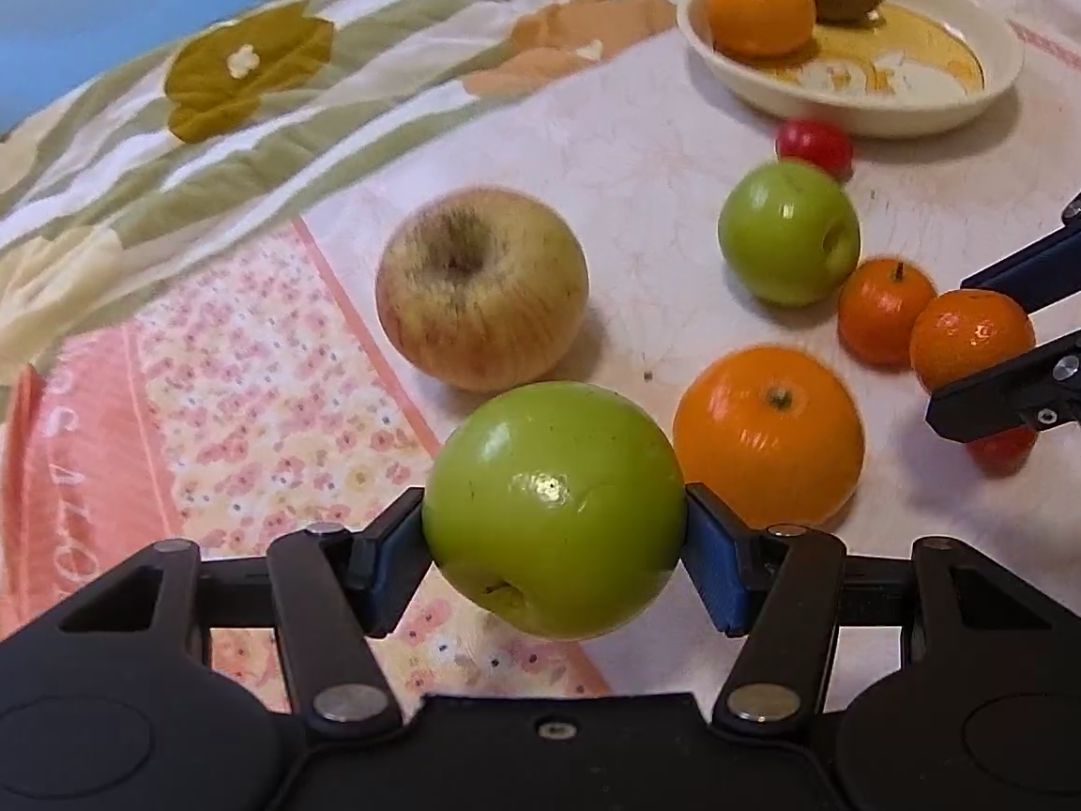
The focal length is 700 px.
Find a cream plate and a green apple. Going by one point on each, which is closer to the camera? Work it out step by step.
Cream plate: pixel (932, 58), depth: about 34.5 cm
Green apple: pixel (556, 495), depth: about 12.2 cm
Comparison: 12.2 < 34.5
Closer: green apple
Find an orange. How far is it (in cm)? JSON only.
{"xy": [765, 427], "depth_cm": 18.3}
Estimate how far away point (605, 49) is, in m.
0.745
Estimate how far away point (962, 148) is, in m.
0.303
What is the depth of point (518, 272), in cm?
22.1
